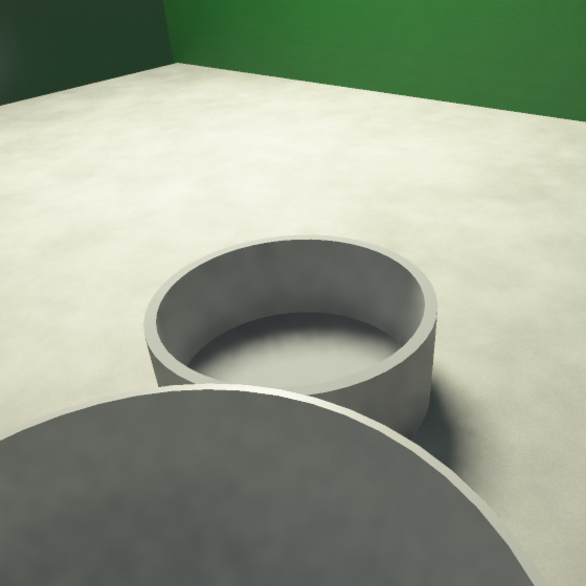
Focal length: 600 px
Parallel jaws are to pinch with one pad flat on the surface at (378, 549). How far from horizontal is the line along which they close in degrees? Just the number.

36

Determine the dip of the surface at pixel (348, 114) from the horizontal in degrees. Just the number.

0

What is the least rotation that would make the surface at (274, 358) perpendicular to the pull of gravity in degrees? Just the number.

0

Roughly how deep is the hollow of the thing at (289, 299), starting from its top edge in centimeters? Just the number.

4

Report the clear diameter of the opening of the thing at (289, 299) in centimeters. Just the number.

11

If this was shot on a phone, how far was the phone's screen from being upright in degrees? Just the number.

32

